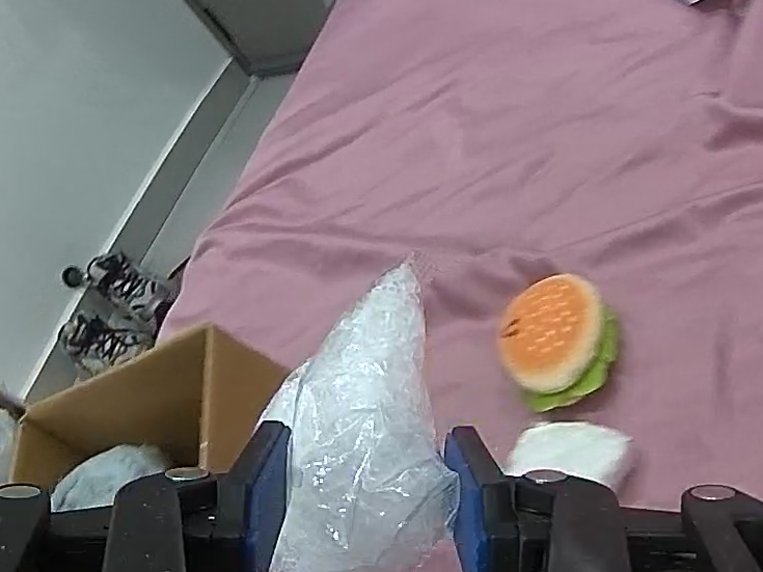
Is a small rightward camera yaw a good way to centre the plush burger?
Yes
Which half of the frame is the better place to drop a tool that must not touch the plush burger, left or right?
Left
